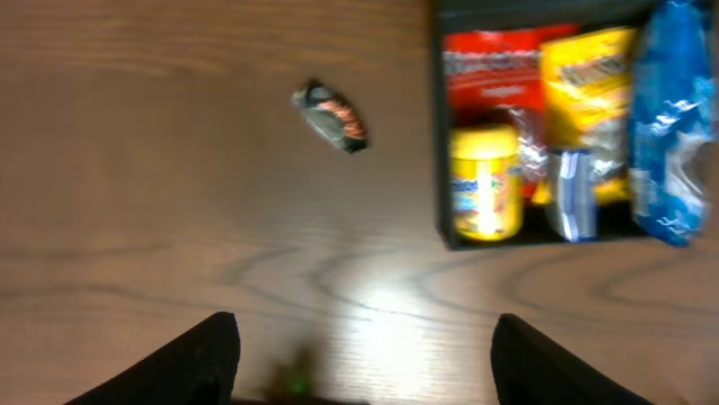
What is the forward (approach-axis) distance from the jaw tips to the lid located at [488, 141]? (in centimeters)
about 20.2 centimeters
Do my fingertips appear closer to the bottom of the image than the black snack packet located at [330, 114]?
yes
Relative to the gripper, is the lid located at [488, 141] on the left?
no
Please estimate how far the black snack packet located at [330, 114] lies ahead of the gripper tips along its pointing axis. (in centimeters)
about 27.7 centimeters
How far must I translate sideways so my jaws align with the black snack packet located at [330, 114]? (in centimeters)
left by 3.0 centimeters
